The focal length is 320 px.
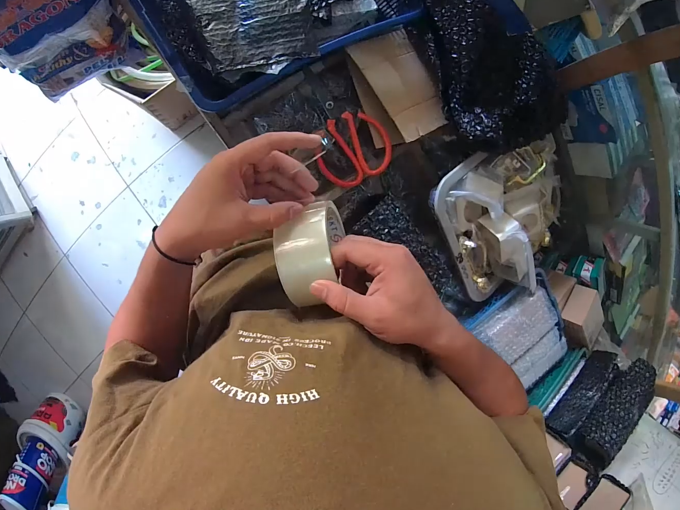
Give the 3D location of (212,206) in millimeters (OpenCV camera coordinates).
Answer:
(-94, -37, 220)

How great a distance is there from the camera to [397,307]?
0.23m

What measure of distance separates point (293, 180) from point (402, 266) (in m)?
0.12

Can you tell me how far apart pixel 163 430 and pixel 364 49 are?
46.3 cm

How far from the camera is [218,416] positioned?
0.14 m

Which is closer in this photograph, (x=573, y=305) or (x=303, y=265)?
(x=303, y=265)

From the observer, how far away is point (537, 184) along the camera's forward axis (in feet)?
1.44

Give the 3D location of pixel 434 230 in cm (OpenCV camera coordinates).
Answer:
(15.8, -4.3, 51.6)

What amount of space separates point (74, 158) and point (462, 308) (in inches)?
55.41

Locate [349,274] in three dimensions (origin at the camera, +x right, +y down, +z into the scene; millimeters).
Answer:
(9, 17, 281)

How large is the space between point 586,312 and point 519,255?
0.23 meters

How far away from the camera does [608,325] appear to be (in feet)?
2.06

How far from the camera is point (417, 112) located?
0.40 metres

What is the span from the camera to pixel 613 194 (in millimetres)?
498

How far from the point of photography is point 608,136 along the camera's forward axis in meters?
0.37

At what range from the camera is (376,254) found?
243 millimetres

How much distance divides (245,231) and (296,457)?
16.7cm

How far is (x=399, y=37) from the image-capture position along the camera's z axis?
0.38m

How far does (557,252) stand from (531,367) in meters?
0.29
